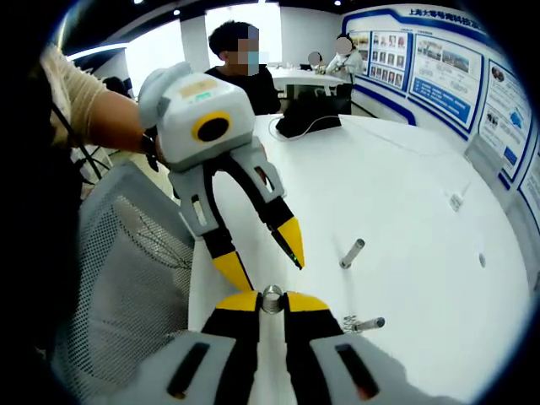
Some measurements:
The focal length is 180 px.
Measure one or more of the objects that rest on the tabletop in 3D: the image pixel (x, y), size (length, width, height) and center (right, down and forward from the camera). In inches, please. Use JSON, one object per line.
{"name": "silver metal cylinder", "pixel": [346, 261], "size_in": [0.6, 0.4, 2.3], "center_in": [3.9, 2.6, 7.8]}

